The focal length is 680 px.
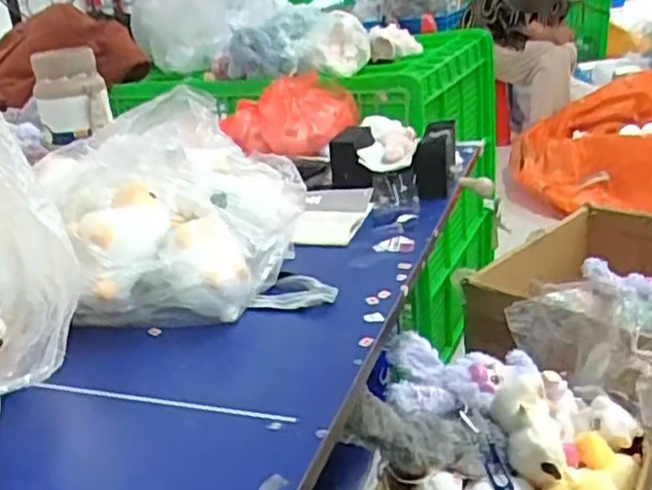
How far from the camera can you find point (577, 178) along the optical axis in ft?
7.439

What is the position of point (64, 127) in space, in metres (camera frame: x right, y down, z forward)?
(-0.341, -0.154, 0.890)

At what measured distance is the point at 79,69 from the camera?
0.889 meters

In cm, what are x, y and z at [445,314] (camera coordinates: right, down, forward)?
(23.8, 13.8, 135.6)

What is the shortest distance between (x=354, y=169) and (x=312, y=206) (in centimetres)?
8.0

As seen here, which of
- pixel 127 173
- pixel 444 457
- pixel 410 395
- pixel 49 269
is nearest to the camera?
pixel 49 269

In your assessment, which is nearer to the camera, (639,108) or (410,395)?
(410,395)

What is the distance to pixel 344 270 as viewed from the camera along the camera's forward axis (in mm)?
663

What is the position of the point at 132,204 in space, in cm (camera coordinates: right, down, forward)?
(-17.5, -3.7, 61.6)

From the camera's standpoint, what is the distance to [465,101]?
150.0 cm

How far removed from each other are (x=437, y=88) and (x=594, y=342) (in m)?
0.570

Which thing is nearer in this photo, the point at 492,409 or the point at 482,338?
the point at 492,409

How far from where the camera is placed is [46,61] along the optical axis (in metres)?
0.877

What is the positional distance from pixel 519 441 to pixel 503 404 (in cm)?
6.2

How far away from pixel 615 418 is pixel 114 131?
27.00 inches

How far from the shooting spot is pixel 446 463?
80.8 centimetres

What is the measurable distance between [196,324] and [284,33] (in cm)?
74.2

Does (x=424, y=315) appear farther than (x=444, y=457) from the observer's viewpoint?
Yes

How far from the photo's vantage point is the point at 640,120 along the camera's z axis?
102.23 inches

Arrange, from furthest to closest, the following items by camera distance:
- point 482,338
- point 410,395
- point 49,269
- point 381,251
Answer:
1. point 482,338
2. point 410,395
3. point 381,251
4. point 49,269

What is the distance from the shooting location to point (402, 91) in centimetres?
109.3

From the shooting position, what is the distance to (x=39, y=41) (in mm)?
1334

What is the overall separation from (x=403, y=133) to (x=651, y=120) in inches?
79.33
